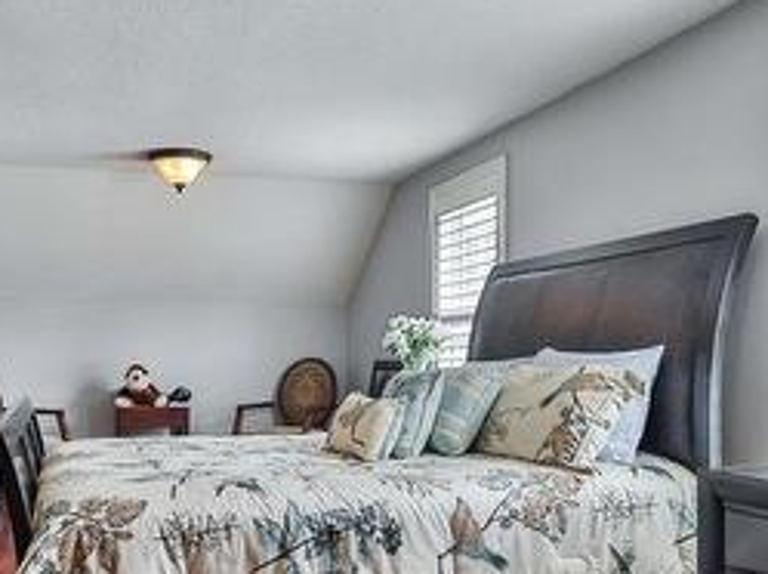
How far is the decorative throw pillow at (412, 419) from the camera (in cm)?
304.9
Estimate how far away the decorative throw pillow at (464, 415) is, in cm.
310.0
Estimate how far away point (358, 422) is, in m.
2.998
